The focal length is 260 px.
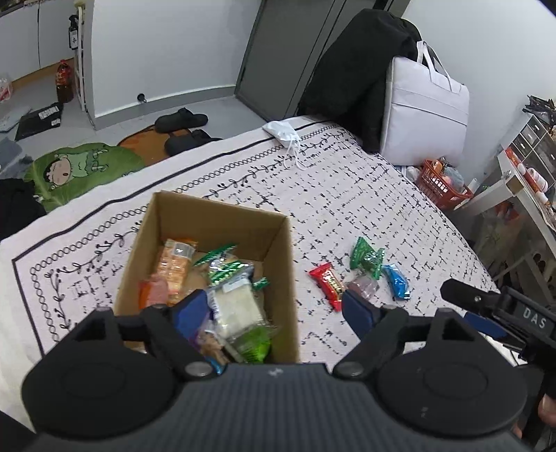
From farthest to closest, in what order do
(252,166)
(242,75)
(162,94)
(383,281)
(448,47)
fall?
(242,75)
(162,94)
(448,47)
(252,166)
(383,281)

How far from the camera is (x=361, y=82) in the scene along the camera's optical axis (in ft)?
1.715

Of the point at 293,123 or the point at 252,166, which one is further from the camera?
the point at 293,123

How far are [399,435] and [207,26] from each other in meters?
1.540

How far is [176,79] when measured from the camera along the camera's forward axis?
1173mm

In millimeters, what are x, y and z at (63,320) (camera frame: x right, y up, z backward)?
(-264, -111, -227)

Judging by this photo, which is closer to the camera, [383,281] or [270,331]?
[270,331]

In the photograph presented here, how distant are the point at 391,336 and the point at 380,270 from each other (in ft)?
1.118

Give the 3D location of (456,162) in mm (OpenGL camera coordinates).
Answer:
(622, 236, -703)

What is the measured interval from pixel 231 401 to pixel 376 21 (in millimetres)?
745

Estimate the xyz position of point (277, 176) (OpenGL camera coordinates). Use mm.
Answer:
(5, 102, -472)

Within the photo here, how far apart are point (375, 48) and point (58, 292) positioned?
77.4cm

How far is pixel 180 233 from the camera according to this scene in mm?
310

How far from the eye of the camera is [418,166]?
64.5cm

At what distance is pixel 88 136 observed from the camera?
983 millimetres

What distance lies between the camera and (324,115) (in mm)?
658

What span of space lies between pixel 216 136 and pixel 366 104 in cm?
89.0

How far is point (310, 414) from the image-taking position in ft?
0.146

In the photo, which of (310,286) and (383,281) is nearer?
(310,286)

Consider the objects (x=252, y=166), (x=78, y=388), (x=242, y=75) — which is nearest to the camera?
(x=78, y=388)

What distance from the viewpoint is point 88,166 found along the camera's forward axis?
0.886 meters

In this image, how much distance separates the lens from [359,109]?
57.0 centimetres

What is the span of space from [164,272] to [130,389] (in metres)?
0.246
